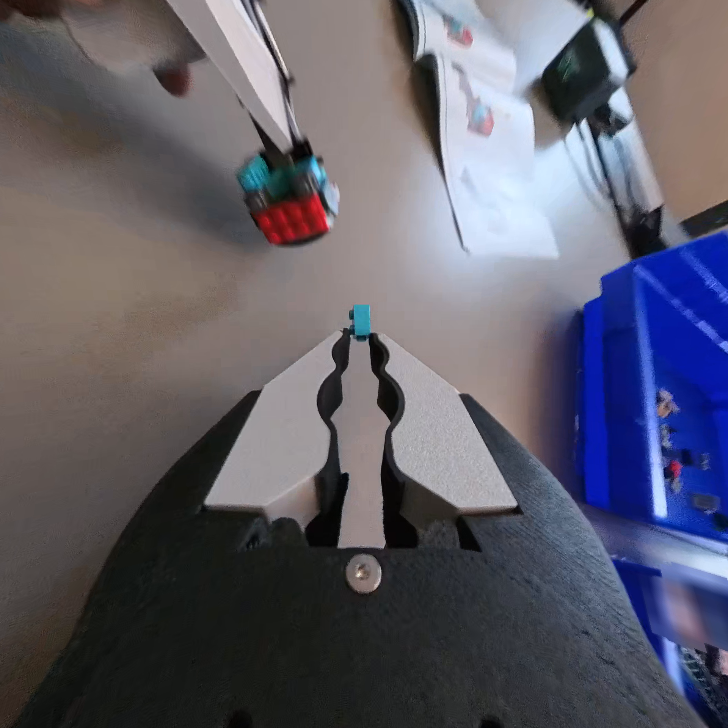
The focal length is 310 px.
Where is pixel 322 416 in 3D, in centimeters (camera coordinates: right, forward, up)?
(-1.2, 8.9, -1.5)

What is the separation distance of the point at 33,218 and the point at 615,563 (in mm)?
358

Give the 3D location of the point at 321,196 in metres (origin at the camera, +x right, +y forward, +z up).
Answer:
(-0.019, 0.138, 0.075)

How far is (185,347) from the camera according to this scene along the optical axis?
0.14 m

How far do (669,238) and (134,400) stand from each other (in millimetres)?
568

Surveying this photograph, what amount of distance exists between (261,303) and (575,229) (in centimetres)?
35.4

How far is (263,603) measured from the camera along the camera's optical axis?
0.153 ft

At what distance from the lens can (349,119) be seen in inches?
8.84

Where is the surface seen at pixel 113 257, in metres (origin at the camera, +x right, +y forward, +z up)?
(-0.114, 0.139, 0.048)

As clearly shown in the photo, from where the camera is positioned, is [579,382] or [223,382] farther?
[579,382]

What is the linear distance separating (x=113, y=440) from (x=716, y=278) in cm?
41.9

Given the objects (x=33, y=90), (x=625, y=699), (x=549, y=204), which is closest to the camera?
(x=625, y=699)

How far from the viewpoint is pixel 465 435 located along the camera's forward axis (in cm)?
8.2

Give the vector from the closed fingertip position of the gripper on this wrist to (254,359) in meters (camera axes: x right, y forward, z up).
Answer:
(-0.054, 0.003, -0.012)

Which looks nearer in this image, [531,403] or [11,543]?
[11,543]

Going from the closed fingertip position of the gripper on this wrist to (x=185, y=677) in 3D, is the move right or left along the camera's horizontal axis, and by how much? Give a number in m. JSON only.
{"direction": "left", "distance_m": 0.022}

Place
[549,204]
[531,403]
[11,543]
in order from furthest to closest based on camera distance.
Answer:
[549,204] → [531,403] → [11,543]

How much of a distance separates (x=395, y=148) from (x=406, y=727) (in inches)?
11.58

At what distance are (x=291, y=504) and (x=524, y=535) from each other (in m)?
0.05

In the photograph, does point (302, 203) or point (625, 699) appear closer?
point (625, 699)

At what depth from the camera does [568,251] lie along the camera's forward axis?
0.32 metres

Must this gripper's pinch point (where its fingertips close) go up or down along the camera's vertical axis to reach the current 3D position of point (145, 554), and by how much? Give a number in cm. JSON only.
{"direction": "down", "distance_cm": 4.9}

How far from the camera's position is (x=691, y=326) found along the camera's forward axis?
29.5cm

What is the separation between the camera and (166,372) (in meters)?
0.14

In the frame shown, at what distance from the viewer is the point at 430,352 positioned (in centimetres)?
20.8

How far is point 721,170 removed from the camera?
5.805 feet

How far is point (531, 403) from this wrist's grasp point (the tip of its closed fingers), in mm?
166
